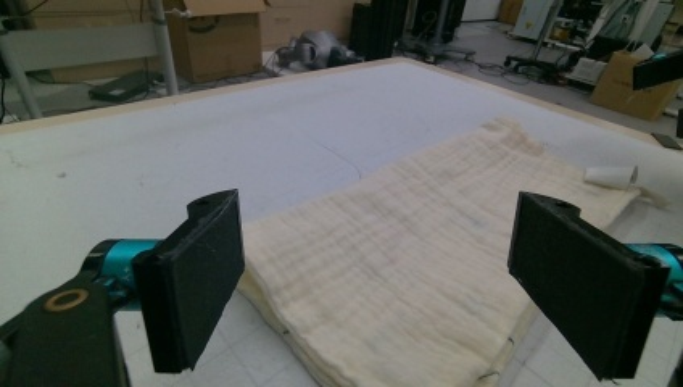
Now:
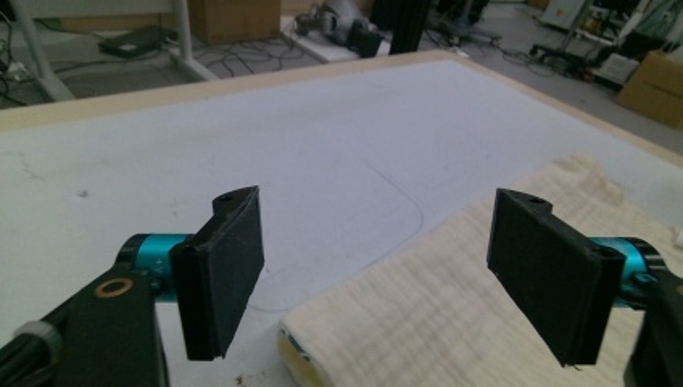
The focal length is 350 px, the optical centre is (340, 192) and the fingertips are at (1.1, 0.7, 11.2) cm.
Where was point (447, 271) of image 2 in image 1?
[370, 204]
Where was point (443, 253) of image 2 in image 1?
[368, 191]
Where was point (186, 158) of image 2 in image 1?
[154, 147]
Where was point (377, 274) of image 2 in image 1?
[307, 207]
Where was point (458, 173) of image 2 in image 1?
[397, 142]
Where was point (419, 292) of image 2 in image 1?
[342, 217]
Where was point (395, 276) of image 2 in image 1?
[323, 207]
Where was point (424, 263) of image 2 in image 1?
[349, 198]
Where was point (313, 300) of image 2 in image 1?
[248, 224]
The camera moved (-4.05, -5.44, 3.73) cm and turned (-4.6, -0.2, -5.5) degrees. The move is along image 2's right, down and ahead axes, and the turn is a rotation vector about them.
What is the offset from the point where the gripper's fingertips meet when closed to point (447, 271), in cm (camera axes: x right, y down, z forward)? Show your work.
Match in image 1: (370, 204)
Lens distortion: small
Without the rotation = (370, 204) rotated by (4.6, 0.2, 5.5) degrees = (371, 179)
Parallax in y = 179 - 271 = -92 px
Pixels from centre = 179 - 192 = -13 px
Depth = (focal length * move down - pixels from centre * move ahead) / parallax = (350 * (-5.44) - (-13) * 3.73) / (-92) = (-1904 - (-48.49)) / (-92) = -1855.51 / (-92) = 20.2 cm
Right of the camera = (x - centre x) * depth / focal length = (447 - 340) * 20.2 / 350 = 6.2 cm
Down from the camera = (y - centre y) * depth / focal length = (271 - 192) * 20.2 / 350 = 4.6 cm
From the fingertips = (right, down, depth) - fingertips = (6.2, 4.6, 20.2) - (1.1, 0.7, 11.2) = (5.1, 3.9, 9.0) cm
Between the fingers? no
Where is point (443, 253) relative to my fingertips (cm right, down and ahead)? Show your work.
Match in image 1: (368, 191)
Lens distortion: small
Without the rotation = (368, 191) rotated by (4.6, 0.2, 5.5) degrees = (371, 166)
Parallax in y = 166 - 253 = -87 px
Pixels from centre = 166 - 192 = -26 px
Depth = (focal length * move down - pixels from centre * move ahead) / parallax = (350 * (-5.44) - (-26) * 3.73) / (-87) = (-1904 - (-96.98)) / (-87) = -1807.02 / (-87) = 20.8 cm
Right of the camera = (x - centre x) * depth / focal length = (443 - 340) * 20.8 / 350 = 6.1 cm
Down from the camera = (y - centre y) * depth / focal length = (253 - 192) * 20.8 / 350 = 3.6 cm
From the fingertips = (right, down, depth) - fingertips = (6.1, 3.6, 20.8) - (1.1, 0.7, 11.2) = (5.0, 2.9, 9.6) cm
Between the fingers? no
